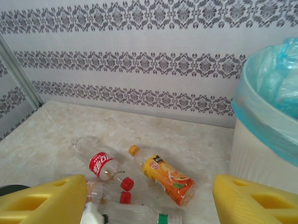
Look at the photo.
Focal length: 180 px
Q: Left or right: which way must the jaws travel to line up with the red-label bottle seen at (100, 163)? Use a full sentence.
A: Relative to the end effector, the red-label bottle seen at (100, 163) falls on the left.
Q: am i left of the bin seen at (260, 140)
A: Yes
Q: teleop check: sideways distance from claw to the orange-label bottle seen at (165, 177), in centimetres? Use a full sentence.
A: The side offset from the fingertips to the orange-label bottle seen at (165, 177) works out to 3.9 centimetres right.
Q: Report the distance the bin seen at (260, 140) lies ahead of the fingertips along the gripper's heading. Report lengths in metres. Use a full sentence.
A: Counting only the direction the gripper points, the bin seen at (260, 140) is ahead of the jaw tips by 0.135 metres.
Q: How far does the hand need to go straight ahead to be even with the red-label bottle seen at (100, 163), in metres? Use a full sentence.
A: Only counting the approach direction, the red-label bottle seen at (100, 163) is forward of the fingertip plane by 0.303 metres.
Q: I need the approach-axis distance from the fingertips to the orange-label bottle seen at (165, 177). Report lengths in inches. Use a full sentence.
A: To be level with the orange-label bottle seen at (165, 177), the gripper must still advance 9.8 inches.
